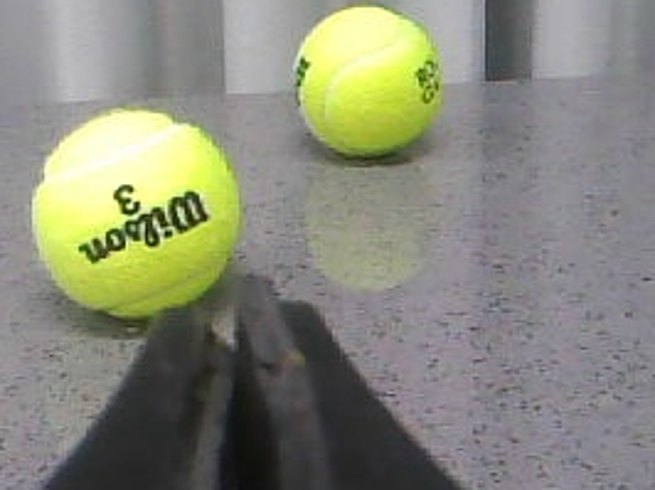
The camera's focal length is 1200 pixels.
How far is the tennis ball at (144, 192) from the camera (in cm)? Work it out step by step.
True span ≈ 6.7 cm
Opposite edges: (101, 311), (172, 116)
Apparent span = sqrt((172 - 101)^2 + (311 - 116)^2) = 208 px
Distance from the camera = focal length * true span / apparent span = 1200 * 6.7 / 208 = 38.7 cm
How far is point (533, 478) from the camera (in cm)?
30.4
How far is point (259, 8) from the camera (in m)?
0.672
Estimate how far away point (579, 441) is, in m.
0.319
